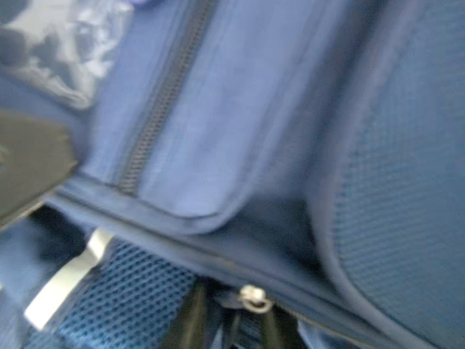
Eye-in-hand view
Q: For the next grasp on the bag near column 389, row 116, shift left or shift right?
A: right
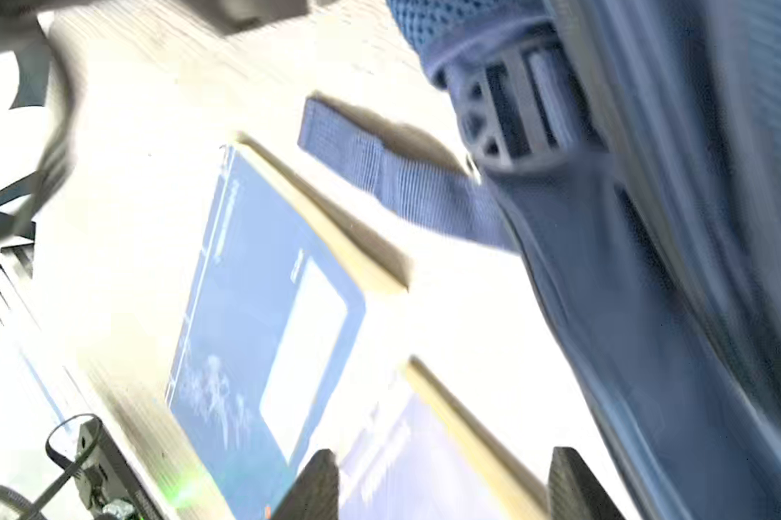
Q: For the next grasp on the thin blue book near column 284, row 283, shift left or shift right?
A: left
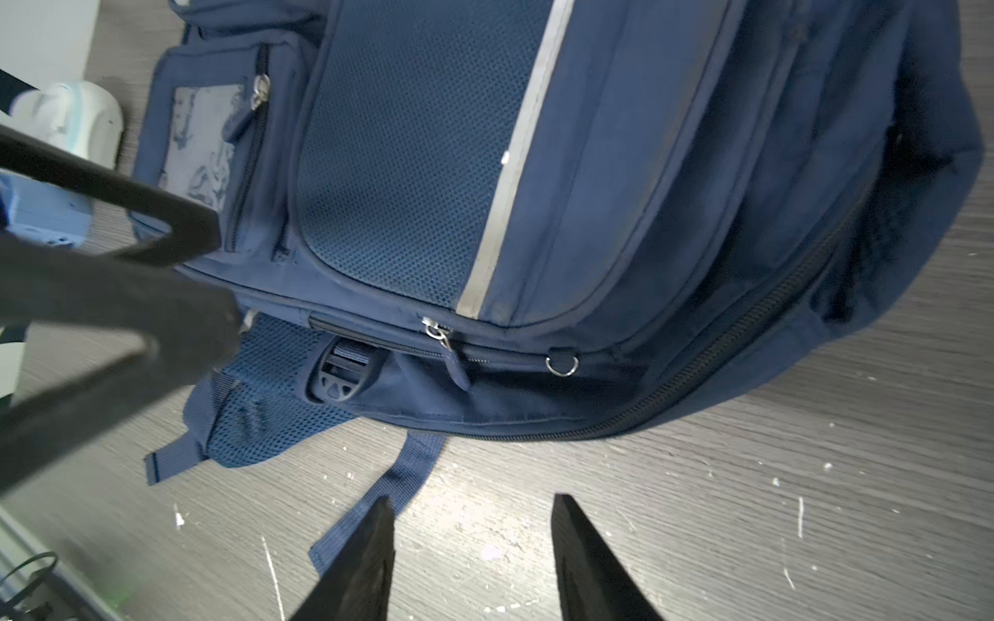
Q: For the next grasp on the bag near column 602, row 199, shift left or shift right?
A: right
